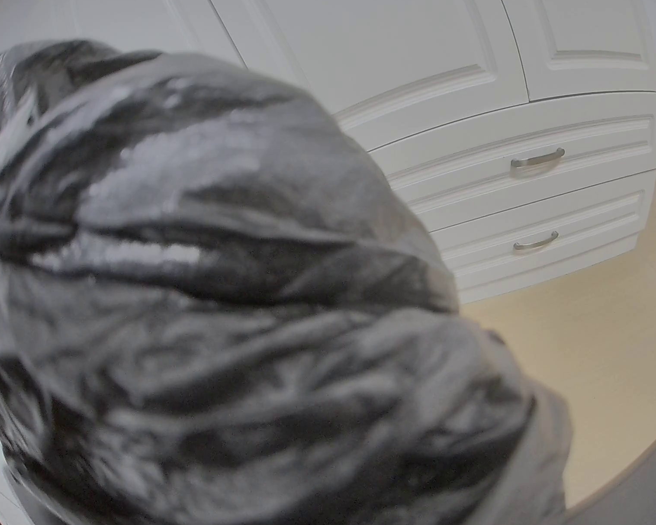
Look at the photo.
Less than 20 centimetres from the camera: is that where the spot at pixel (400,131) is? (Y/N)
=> N.
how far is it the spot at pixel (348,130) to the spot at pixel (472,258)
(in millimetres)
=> 356
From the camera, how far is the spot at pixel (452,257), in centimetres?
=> 43.0
